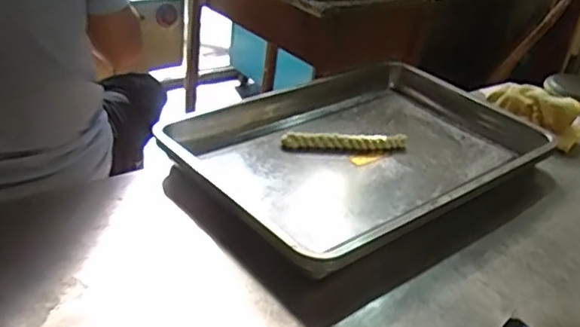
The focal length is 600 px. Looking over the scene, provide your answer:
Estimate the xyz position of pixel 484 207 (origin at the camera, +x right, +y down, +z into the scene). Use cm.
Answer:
(31.7, 7.2, 96.8)

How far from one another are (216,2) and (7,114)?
1.14m

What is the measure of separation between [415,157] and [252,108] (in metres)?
0.31

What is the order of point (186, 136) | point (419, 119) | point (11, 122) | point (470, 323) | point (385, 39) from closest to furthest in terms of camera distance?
point (470, 323) < point (11, 122) < point (186, 136) < point (419, 119) < point (385, 39)

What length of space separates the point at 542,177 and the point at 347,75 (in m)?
0.44

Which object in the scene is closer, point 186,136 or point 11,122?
point 11,122

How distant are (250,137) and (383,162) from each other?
0.24 meters

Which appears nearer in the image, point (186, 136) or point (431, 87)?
point (186, 136)

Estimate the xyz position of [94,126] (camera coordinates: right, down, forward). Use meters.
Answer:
(-0.338, -0.063, 1.031)

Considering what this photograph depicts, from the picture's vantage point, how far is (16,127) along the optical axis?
900mm

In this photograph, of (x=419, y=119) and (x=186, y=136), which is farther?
(x=419, y=119)

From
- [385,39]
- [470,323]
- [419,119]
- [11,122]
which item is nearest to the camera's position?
[470,323]

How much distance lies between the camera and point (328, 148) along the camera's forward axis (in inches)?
42.18

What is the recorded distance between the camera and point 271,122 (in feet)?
3.70

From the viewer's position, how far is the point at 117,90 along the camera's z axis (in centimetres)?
136.2

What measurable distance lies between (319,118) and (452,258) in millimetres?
438

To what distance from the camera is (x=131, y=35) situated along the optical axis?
1.10 metres

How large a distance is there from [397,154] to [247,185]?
295mm

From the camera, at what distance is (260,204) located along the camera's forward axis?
0.92 m

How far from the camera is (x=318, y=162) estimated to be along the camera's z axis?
1.03 meters

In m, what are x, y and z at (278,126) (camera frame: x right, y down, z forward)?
(-0.022, -0.071, 1.127)

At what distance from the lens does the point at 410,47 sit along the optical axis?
5.292 ft

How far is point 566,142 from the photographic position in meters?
1.17
